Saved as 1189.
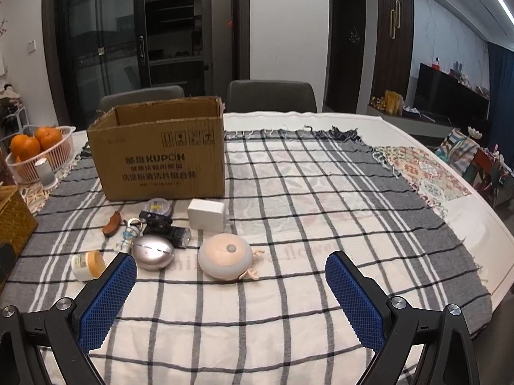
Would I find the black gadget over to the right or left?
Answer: left
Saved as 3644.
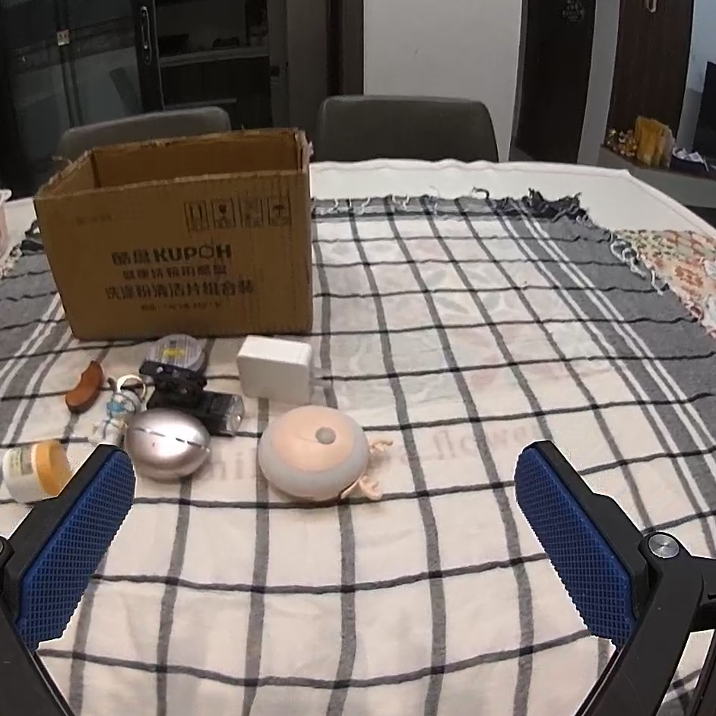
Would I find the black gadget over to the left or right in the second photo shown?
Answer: left
